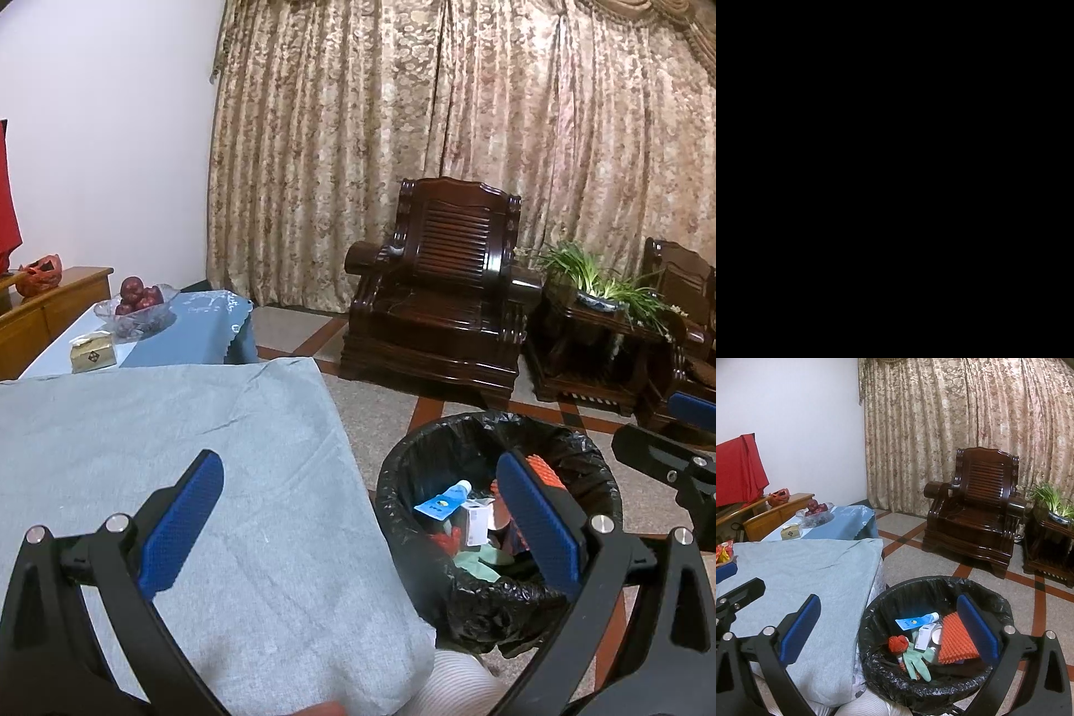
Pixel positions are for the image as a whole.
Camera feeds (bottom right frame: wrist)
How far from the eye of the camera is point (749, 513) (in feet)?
3.82

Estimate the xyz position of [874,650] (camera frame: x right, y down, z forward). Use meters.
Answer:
(-0.037, 0.211, 0.266)

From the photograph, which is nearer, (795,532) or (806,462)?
(795,532)

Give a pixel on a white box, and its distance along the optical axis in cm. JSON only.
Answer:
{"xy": [925, 635], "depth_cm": 35.3}

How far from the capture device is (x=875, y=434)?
7.540 ft

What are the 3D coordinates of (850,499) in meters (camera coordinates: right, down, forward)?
(-0.688, -0.603, 2.572)

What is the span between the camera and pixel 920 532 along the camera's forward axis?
193.1 centimetres

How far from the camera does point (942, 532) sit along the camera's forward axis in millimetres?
1383

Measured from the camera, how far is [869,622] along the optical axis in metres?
0.34

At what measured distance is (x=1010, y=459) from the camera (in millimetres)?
1274

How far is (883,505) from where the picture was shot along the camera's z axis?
2714 mm

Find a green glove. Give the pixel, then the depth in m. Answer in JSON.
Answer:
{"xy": [916, 662], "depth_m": 0.329}

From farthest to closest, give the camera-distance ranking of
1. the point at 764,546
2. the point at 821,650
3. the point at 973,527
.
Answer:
the point at 973,527 → the point at 764,546 → the point at 821,650

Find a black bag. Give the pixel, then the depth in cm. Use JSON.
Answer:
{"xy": [888, 681], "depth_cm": 20.1}

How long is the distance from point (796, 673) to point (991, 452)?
2.05 m

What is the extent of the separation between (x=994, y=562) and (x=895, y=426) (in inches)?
83.66

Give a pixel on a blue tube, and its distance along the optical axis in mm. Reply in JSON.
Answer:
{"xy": [916, 621], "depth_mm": 420}

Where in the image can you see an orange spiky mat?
[955,639]

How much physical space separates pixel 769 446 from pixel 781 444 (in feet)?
0.54

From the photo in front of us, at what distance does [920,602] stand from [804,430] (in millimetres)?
2257

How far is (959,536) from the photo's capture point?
1.30m

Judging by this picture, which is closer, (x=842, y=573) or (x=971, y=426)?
(x=842, y=573)
